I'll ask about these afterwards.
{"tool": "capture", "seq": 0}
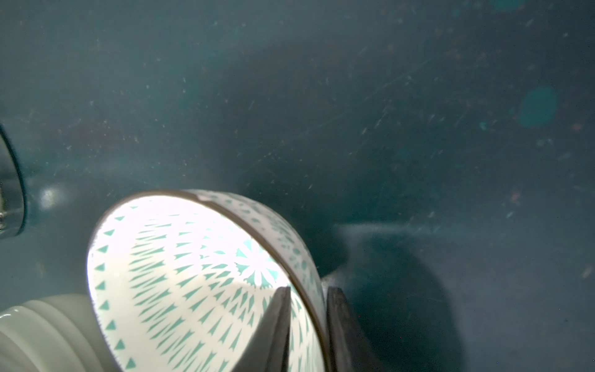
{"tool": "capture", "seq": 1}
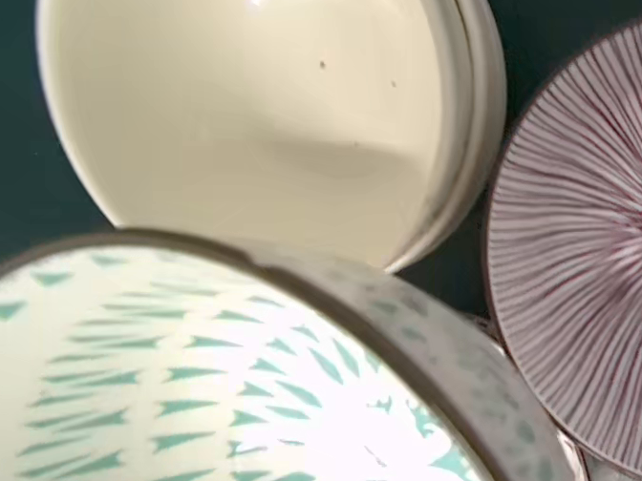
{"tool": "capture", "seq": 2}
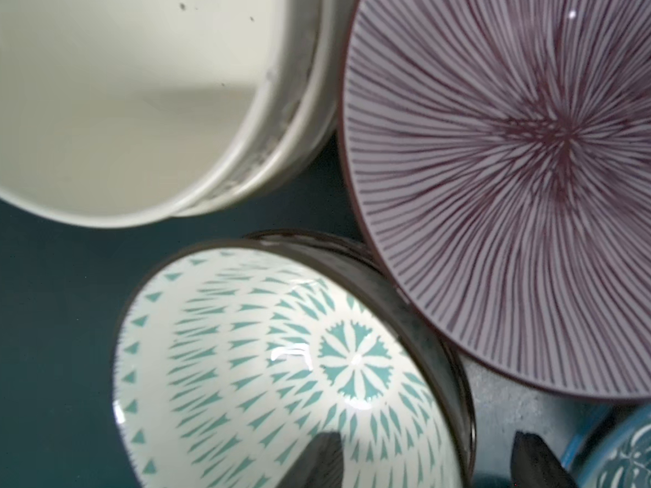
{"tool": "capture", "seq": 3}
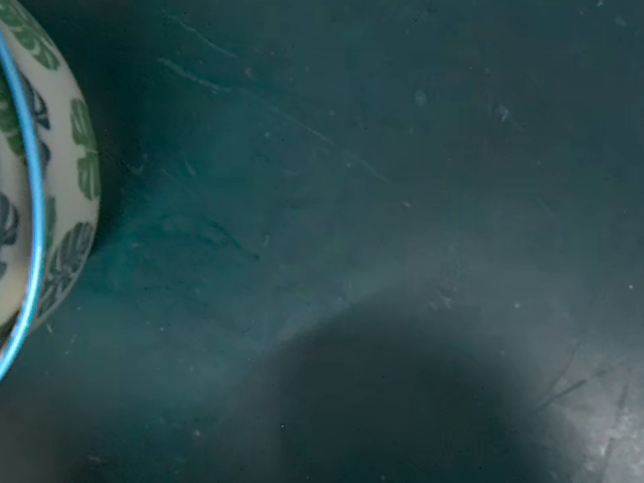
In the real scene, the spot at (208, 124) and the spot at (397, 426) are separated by 10 centimeters, point to point.
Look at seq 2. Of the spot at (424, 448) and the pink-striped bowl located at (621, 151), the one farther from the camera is the spot at (424, 448).
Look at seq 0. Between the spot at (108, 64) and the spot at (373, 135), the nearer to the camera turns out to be the spot at (373, 135).
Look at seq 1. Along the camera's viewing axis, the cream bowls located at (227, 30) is 23 centimeters out.
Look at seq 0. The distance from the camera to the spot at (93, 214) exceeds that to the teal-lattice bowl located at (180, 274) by 7 centimeters.
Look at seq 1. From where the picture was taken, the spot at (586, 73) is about 15 centimeters away.
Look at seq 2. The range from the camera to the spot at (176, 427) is 14 centimeters.
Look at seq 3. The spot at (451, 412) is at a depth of 18 centimeters.
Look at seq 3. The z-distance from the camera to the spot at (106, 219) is 22 centimeters.
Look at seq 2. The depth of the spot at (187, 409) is 15 centimeters.
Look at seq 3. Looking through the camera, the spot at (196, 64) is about 20 centimeters away.
